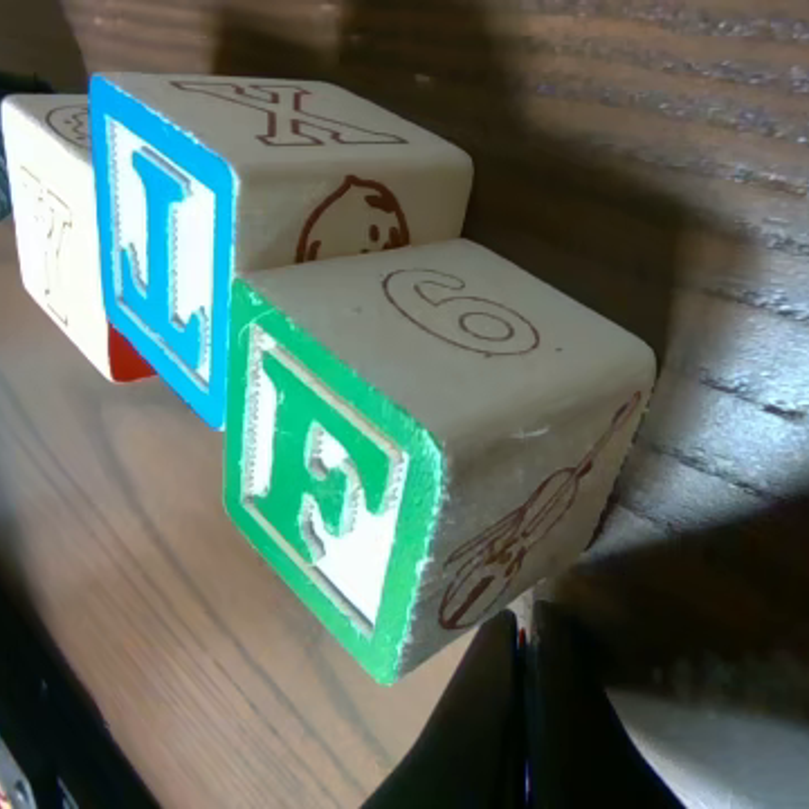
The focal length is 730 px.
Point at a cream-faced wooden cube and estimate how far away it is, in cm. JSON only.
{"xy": [441, 392], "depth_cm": 5.8}
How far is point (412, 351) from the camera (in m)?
0.062
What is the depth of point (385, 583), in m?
0.062
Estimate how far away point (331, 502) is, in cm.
6.4
